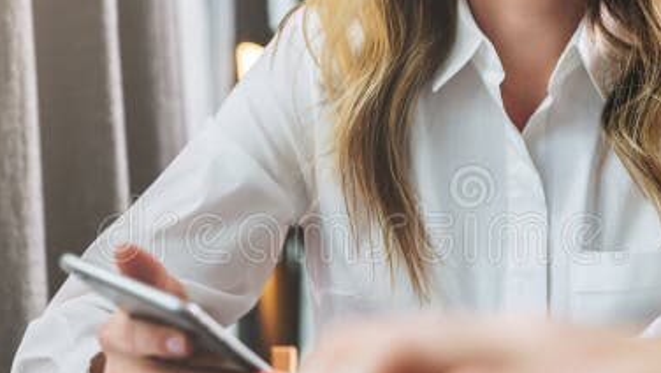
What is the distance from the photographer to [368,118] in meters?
1.49

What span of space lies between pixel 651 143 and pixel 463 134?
22 centimetres

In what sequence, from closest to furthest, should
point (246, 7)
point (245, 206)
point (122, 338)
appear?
point (122, 338), point (245, 206), point (246, 7)

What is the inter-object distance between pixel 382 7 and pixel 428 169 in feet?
0.63

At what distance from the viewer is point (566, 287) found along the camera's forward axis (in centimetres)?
151

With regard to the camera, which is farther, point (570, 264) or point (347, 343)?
point (570, 264)

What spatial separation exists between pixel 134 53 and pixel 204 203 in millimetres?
1142

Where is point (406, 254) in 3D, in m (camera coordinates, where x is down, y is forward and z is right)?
(0.08, 1.50, 0.08)

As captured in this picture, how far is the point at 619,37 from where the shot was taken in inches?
61.2

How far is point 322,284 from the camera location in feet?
5.21

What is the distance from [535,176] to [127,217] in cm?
46

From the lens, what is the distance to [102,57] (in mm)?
2409

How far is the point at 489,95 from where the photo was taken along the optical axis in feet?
5.04

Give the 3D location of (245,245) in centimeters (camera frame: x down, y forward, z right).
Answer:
(7, 150, -9)

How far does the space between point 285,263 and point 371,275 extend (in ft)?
3.99

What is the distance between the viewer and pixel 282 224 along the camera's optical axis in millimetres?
1532

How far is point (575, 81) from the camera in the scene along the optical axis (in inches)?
60.2

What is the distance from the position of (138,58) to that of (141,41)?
0.03m

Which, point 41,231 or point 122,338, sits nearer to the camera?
point 122,338

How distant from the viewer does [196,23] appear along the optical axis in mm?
2676

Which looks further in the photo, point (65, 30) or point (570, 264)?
point (65, 30)

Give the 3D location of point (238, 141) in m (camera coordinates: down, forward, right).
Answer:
(-0.05, 1.48, -0.10)

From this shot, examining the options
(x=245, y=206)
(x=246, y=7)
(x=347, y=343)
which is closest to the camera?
(x=347, y=343)
